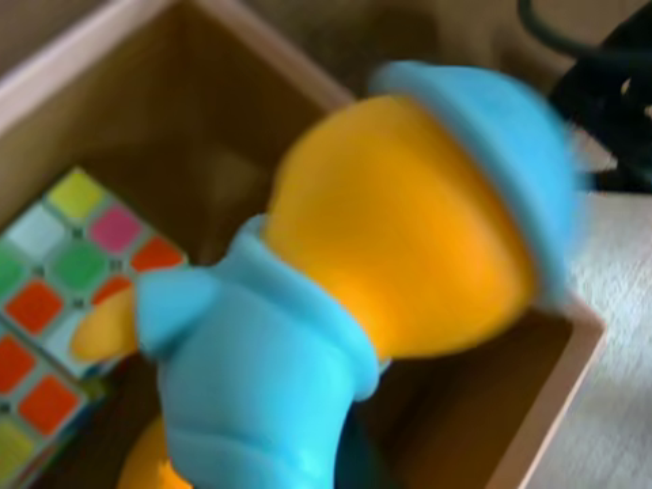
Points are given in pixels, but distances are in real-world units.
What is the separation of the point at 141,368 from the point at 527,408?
161 mm

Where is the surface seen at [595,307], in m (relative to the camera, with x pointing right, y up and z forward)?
(0.159, -0.037, 0.267)

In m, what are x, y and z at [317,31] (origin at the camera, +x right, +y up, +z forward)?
(-0.006, 0.132, 0.273)

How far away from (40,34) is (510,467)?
29.6 cm

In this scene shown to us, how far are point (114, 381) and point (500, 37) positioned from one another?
31.2cm

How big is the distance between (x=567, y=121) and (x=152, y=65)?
18.8cm

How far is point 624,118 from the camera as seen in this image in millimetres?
198

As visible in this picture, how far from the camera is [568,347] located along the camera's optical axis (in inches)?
5.70

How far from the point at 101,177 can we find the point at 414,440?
185mm

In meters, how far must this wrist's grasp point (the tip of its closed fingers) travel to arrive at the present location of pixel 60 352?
0.100

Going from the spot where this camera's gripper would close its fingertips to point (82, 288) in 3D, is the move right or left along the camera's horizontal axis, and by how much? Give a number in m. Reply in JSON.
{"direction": "left", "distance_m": 0.082}

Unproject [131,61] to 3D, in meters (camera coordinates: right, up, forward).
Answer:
(-0.071, 0.066, 0.156)

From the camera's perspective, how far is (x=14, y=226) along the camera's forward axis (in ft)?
0.504

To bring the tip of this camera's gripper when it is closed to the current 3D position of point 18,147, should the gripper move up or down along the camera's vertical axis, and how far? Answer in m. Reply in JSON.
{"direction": "up", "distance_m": 0.066}

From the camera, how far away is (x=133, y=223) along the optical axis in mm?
163

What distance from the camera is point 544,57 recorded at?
307mm

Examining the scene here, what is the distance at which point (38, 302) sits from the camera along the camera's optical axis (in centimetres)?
14.9

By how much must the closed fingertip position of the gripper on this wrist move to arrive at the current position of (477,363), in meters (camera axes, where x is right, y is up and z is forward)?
(0.072, -0.019, 0.103)

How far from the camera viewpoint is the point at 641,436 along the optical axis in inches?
9.94

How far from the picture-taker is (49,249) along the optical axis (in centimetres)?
15.4

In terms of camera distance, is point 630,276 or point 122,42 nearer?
point 122,42

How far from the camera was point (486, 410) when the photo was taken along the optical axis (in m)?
0.160

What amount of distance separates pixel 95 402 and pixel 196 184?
115 mm

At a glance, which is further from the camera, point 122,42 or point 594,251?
point 594,251

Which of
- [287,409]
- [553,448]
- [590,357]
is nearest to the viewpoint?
[287,409]

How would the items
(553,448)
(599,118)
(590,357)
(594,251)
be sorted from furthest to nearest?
(594,251) → (553,448) → (599,118) → (590,357)
